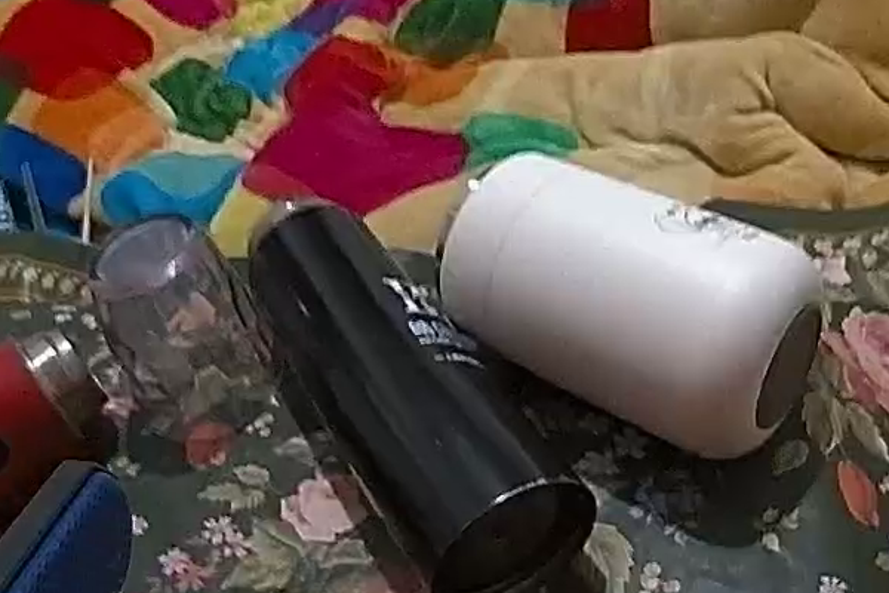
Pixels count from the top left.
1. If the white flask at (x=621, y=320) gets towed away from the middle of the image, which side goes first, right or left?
right
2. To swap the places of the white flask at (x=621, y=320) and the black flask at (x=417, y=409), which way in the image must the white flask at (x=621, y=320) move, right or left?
left
